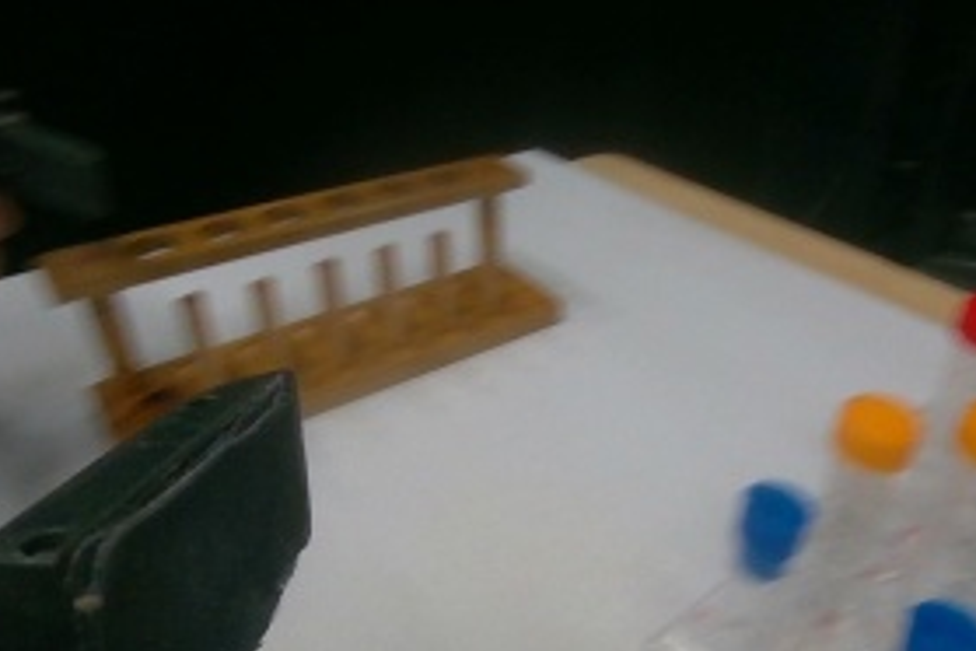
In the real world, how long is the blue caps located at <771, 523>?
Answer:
2.2 cm
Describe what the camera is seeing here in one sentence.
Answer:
A blurry view of a wooden test tube rack on a white surface, with a dark gripper finger at the lower left and clear tubes with blue, orange and red caps at the right.
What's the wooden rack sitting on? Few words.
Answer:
On the white surface
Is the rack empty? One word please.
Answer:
Yes
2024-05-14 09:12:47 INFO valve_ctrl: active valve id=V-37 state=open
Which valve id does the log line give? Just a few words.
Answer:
V-37
